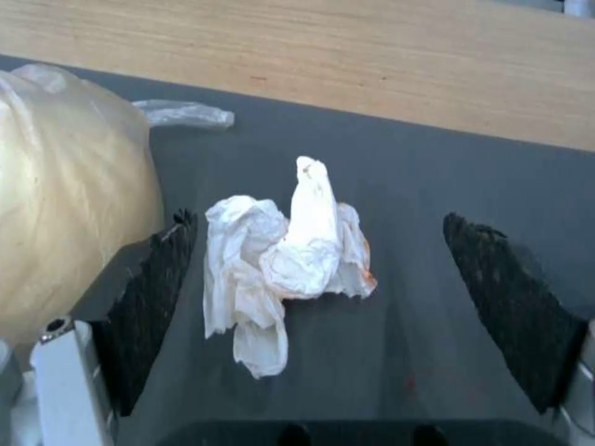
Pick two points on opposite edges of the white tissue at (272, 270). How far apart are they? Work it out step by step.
True span ≈ 6.9 cm
Opposite edges: (204, 318), (356, 213)
Apparent span = √((356 - 204)² + (318 - 213)²) = 185 px
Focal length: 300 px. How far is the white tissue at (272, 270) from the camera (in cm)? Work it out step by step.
Distance = focal length · true span / apparent span = 300 · 6.9 / 185 = 11.2 cm
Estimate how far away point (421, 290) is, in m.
0.144
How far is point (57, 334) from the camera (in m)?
0.064
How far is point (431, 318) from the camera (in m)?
0.137
